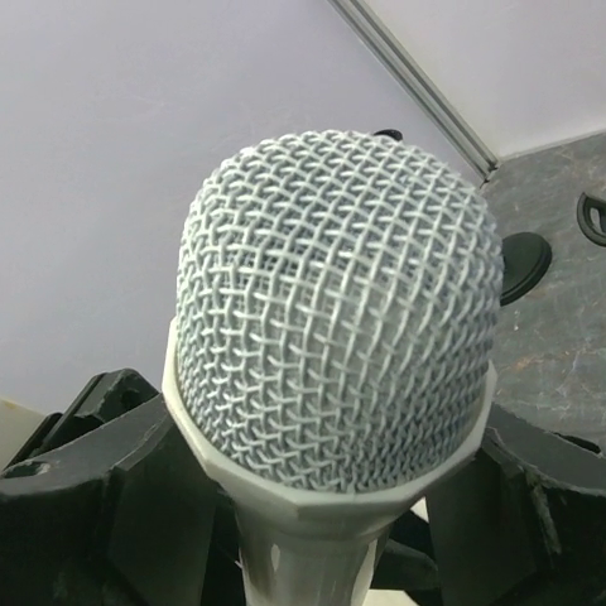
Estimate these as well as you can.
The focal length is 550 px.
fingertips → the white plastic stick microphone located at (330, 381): 8 centimetres
